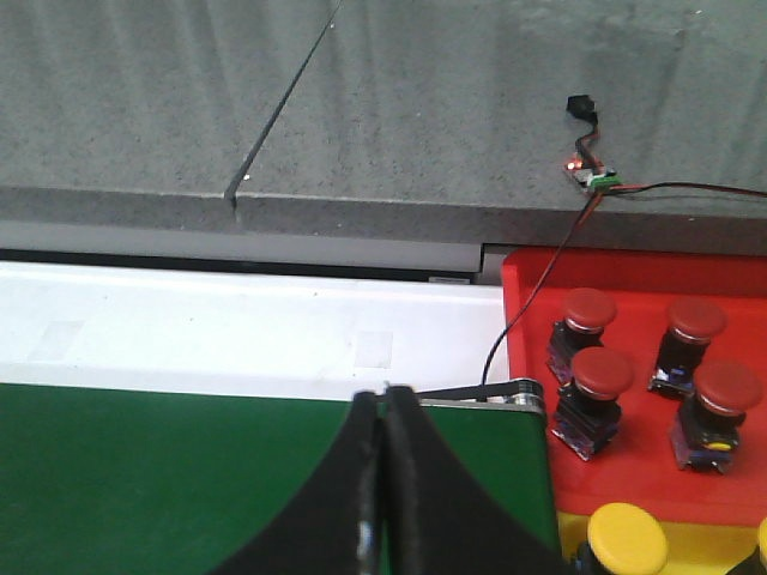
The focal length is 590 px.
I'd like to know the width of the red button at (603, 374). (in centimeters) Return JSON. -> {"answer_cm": 3.6}
